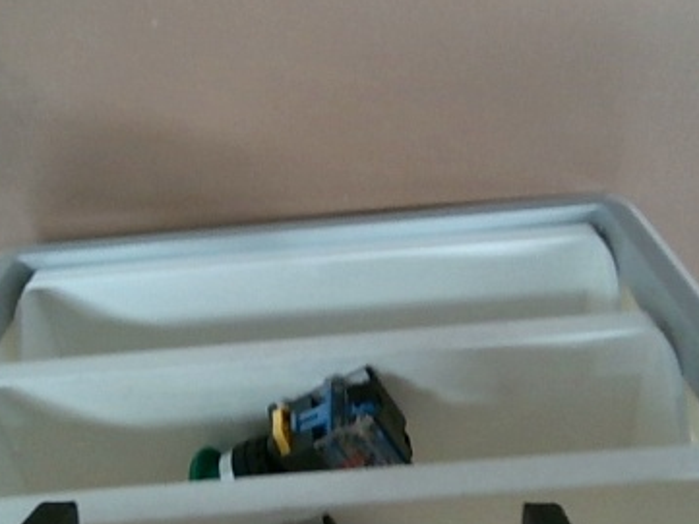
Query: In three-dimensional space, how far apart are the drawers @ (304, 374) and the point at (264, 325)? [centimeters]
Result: Close to 7.2 cm.
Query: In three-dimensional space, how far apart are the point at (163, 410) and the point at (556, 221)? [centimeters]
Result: Close to 18.3 cm.
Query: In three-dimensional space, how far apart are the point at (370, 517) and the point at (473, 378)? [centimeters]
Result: Close to 7.6 cm.
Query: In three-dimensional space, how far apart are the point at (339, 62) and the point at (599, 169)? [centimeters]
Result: Close to 12.3 cm.
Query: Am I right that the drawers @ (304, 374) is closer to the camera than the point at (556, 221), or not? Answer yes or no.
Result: yes
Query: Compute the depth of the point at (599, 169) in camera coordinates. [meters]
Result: About 0.329 m from the camera.
